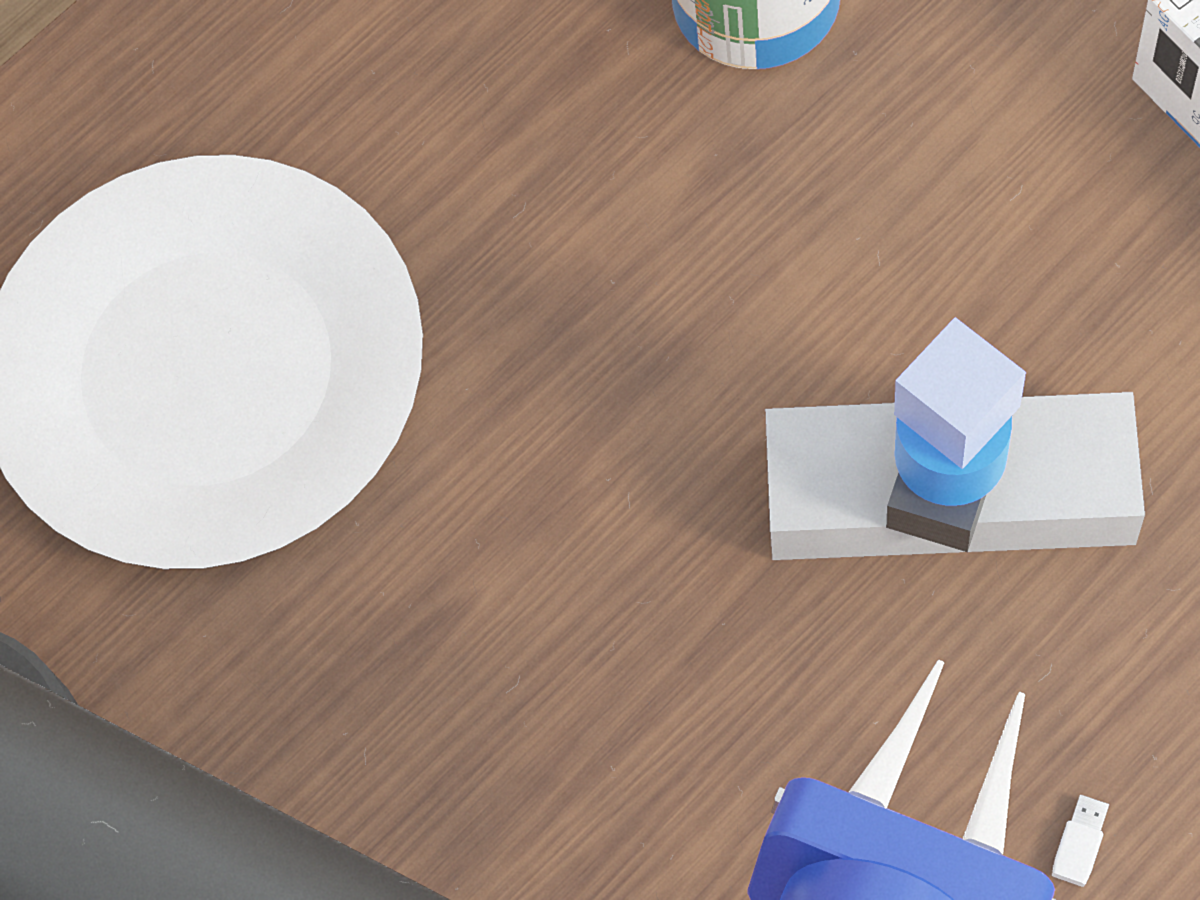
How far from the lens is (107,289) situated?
1.219m

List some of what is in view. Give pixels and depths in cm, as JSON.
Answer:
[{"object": "plate", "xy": [204, 361], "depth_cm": 120.4}, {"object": "cube", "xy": [958, 393], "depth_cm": 103.3}]

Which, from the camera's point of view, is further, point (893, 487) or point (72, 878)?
point (893, 487)

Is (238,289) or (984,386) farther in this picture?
(238,289)

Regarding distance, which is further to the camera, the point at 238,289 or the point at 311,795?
the point at 238,289

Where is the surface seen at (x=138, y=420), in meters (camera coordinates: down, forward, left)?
(-0.013, 1.196, 0.202)

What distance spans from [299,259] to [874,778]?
1.328 ft

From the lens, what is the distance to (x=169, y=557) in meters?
1.158

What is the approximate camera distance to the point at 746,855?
3.635 ft

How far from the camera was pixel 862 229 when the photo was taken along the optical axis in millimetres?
1206

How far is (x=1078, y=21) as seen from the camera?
1.235 metres

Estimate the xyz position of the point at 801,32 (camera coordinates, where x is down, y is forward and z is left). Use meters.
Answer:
(-0.186, 1.214, -0.090)

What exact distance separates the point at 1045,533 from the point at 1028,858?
0.438 feet

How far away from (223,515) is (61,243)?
152 millimetres

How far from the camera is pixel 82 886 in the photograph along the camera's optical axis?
85.9 centimetres

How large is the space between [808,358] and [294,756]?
279mm

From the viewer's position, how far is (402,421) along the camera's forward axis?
3.845 feet

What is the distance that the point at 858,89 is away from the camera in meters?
1.231
